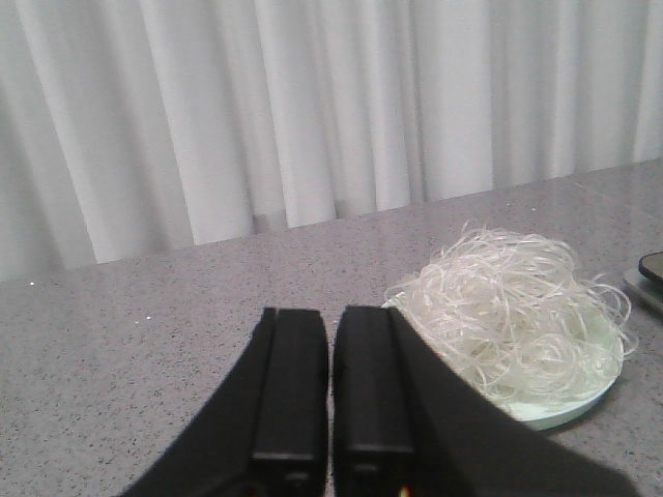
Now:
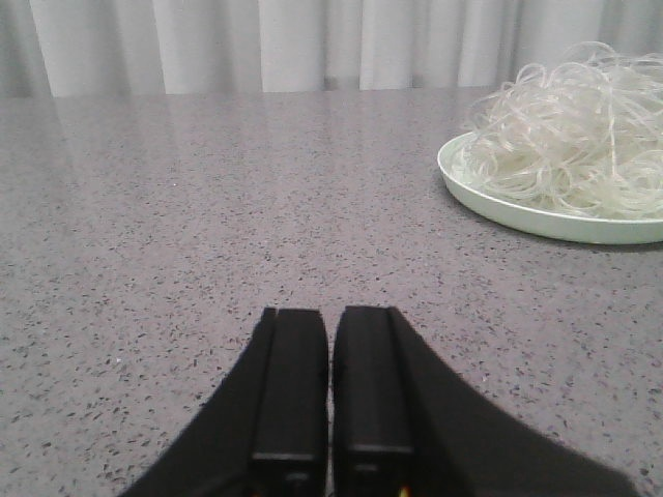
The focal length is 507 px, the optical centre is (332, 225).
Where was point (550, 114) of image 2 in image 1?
[456, 313]
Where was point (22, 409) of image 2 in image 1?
out of view
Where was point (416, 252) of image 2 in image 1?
hidden
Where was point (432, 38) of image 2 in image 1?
[348, 170]
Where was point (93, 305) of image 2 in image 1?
out of view
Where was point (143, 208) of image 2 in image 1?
[91, 452]
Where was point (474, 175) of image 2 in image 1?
hidden
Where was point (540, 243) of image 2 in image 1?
hidden
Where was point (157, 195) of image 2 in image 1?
[104, 428]
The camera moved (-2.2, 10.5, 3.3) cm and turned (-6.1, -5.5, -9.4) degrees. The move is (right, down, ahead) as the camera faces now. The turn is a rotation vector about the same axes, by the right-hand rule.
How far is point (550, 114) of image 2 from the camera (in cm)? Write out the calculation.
Match in image 1: (456, 313)
Lens distortion: small
With the camera's turn undone = (456, 313) rotated by (6.1, 5.5, 9.4) degrees = (494, 283)
Shift in y = 283 - 114 = 169 px
Pixels from centre = 283 - 225 = 58 px
Depth = (focal length × move down - pixels from centre × move ahead) / shift = (507 × 10.5 - 58 × 3.3) / 169 = (5323.5 - 191.4) / 169 = 5132.1 / 169 = 30.4 cm
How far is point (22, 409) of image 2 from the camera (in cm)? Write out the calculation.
Match in image 1: out of view, so can't triangulate
Depth ≈ 19.5 cm
